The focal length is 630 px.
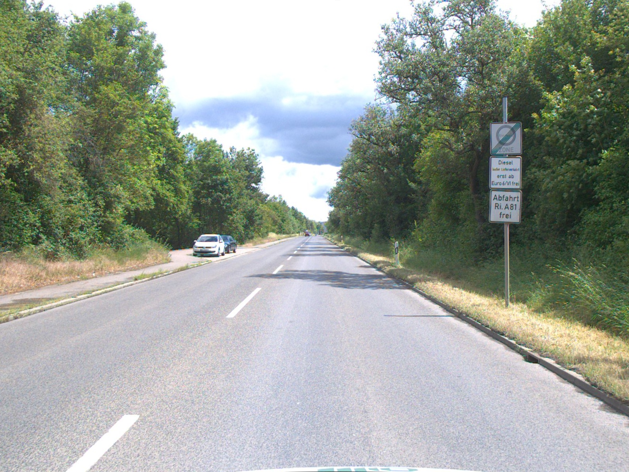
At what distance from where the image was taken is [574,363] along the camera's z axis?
7.03m

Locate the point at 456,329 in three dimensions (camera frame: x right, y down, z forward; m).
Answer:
(2.29, 1.44, 10.20)

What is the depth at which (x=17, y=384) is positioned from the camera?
6792mm

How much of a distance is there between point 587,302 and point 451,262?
14.0m

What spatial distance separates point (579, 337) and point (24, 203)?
19876 millimetres

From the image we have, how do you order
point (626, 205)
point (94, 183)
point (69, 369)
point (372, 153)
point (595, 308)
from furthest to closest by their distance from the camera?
point (372, 153)
point (94, 183)
point (626, 205)
point (595, 308)
point (69, 369)

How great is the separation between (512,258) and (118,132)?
2137 centimetres

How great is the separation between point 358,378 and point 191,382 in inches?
68.5

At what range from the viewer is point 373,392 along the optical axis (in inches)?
244

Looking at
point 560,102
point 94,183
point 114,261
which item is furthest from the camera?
point 94,183

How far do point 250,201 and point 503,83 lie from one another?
61982mm

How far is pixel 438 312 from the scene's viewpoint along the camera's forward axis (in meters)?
12.3

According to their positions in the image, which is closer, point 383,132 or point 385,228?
point 383,132

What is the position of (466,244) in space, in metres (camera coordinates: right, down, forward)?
(5.48, 0.29, 22.80)

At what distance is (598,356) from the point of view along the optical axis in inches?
281

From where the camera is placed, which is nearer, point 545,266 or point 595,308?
point 595,308

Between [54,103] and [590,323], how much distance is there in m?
19.7

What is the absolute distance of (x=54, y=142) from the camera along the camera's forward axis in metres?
19.2

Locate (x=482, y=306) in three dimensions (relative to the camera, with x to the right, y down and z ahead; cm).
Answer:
(310, 123, 1165)

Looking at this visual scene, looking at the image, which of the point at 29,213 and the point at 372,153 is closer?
the point at 29,213

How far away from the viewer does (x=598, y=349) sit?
7602 millimetres

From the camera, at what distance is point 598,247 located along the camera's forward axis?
551 inches

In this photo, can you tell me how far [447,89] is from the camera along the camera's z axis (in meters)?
20.1
